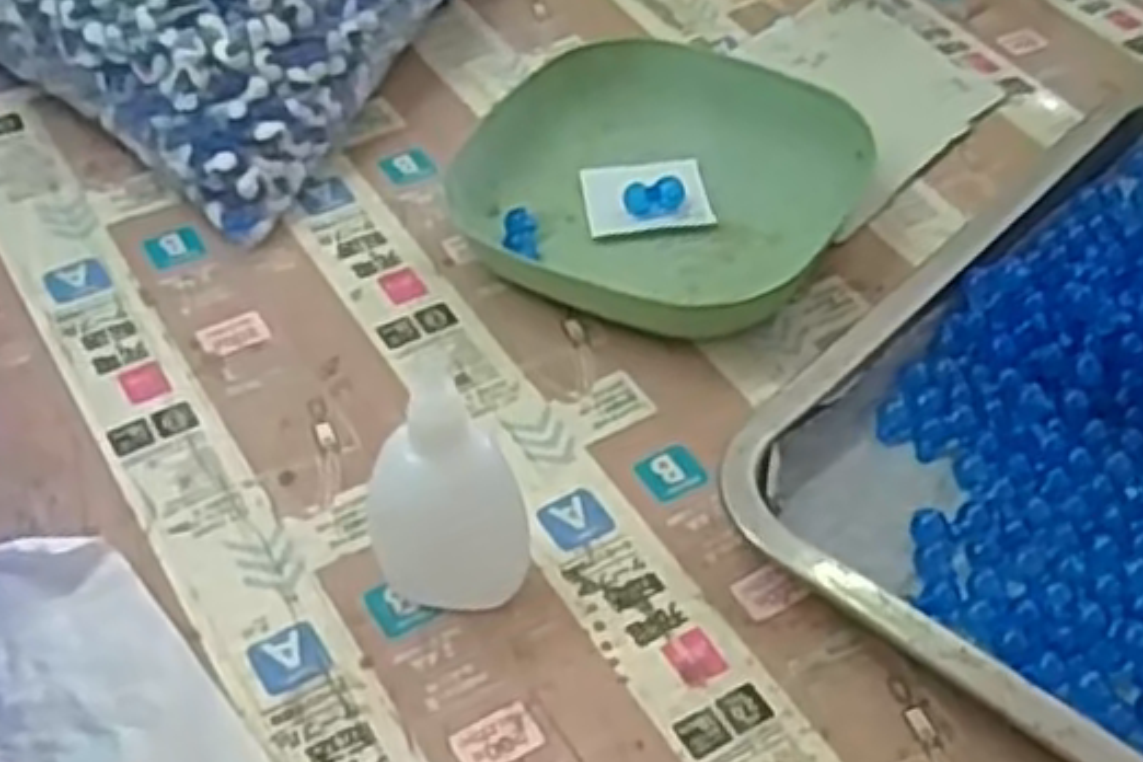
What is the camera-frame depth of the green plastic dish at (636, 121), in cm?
54.8
